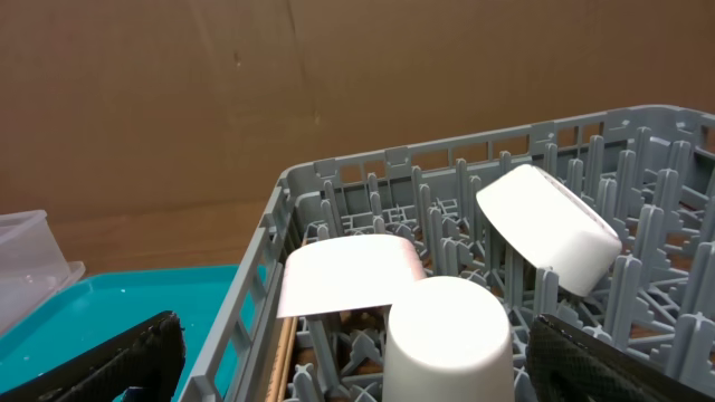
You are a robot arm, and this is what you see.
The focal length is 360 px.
Lining my fingers up with the tray @ x=629, y=155 takes a sideways move of thirty-one centimetres right.
For the fingertips to be even with the tray @ x=629, y=155, the arm must advance thirty-two centimetres.
